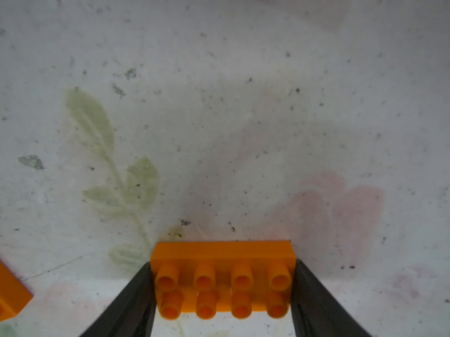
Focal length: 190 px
What's the camera's distance to the orange brick near (211, 276)?
3.2 inches.
Ignore everything else; how wide is the orange brick near (211, 276)?
Best guess: 1.2 inches.
How long is the orange brick near (211, 276) physically?
It's 2.3 inches long.
